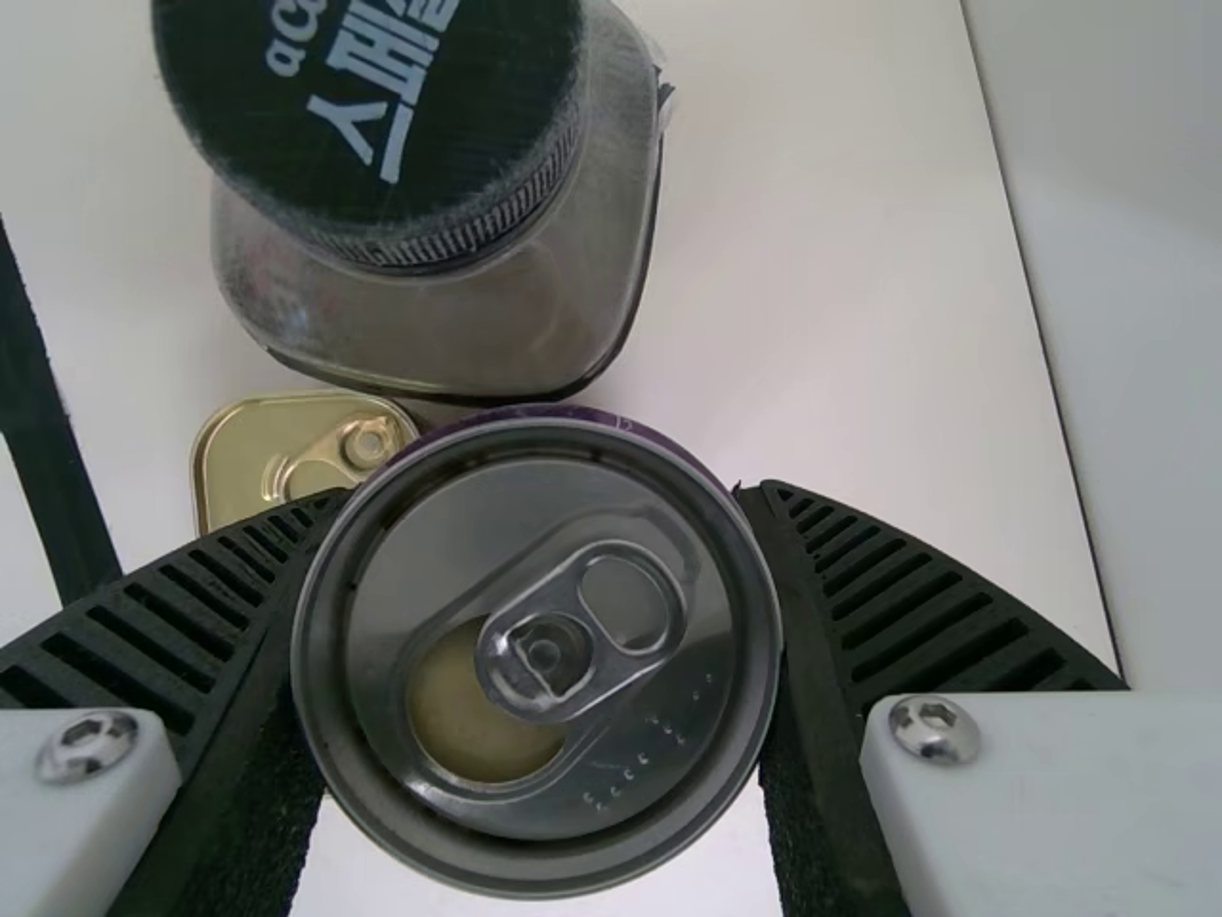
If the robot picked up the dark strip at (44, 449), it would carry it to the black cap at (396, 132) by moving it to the right in the frame.
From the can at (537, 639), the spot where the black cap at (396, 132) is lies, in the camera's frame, 1.1 cm left, 4.9 cm up and 1.3 cm back.
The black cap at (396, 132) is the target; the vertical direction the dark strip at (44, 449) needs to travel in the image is up.
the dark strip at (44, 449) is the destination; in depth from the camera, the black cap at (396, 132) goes farther
